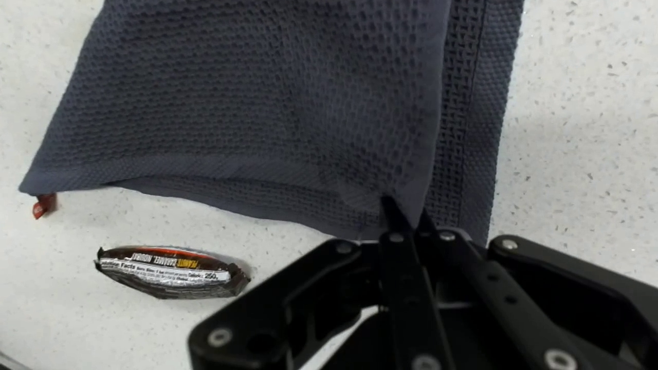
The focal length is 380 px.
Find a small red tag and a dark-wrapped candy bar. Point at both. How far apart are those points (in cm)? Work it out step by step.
Small red tag: at (44, 206), depth ≈ 31.7 cm
Dark-wrapped candy bar: at (170, 273), depth ≈ 27.9 cm
Offset across the image ≈ 13.1 cm
Depth offset = 31.7 − 27.9 = 3.8 cm
Straight-line distance = √(offset across the image² + depth offset²) = √(13.1² + 3.8²) = 13.6 cm
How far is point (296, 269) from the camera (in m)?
0.109
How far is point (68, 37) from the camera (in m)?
0.247
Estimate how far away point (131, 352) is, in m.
0.370
